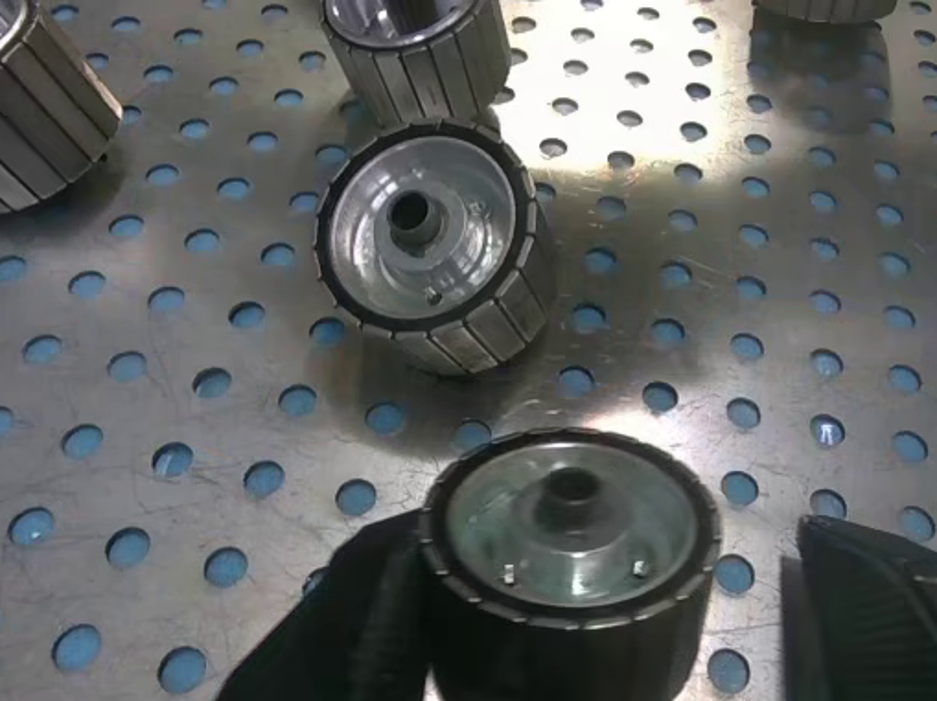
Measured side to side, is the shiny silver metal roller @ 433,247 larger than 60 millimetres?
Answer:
no
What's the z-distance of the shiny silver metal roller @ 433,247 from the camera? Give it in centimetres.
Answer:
10.8
